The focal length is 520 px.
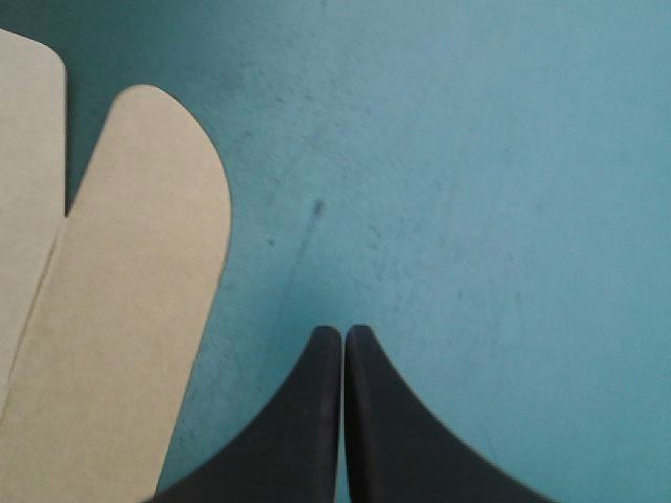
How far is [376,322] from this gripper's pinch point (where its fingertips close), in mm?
219

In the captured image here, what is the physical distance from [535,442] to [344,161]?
0.221m

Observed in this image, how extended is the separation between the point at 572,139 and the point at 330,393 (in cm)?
33.1

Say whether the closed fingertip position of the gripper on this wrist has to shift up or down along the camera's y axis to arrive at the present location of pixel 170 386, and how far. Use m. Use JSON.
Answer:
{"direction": "down", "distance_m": 0.066}

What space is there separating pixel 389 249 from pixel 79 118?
218 millimetres

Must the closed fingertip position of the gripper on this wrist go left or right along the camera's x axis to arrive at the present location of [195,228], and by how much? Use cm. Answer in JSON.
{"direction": "left", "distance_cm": 9.1}

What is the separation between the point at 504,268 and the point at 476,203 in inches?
1.87

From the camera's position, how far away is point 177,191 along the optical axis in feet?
1.103

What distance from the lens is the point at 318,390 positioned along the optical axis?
89 millimetres

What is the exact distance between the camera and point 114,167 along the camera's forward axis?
335mm

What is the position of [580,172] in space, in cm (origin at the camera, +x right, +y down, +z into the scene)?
(17.0, -3.8, 36.0)

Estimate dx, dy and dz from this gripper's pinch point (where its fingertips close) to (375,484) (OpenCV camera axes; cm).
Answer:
(0.4, -0.1, -6.0)

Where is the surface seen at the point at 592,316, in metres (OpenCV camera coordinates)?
(0.173, 0.060, 0.349)

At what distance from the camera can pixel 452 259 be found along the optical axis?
346mm

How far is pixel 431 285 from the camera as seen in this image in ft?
1.125

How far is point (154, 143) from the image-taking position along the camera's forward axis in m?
0.338

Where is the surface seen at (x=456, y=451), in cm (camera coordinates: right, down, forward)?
(1.7, 3.1, 7.2)

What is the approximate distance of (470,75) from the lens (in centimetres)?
36.1

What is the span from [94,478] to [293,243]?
0.183 meters

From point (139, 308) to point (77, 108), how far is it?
13.5cm

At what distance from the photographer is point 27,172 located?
1.077ft

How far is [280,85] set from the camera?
349 mm
